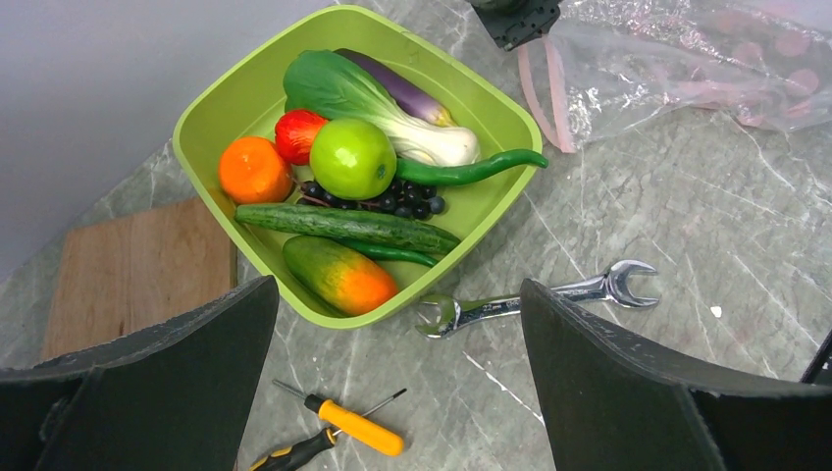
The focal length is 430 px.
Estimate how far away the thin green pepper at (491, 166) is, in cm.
41.9
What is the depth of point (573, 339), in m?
0.10
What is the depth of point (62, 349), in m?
0.45
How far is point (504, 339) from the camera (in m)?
0.39
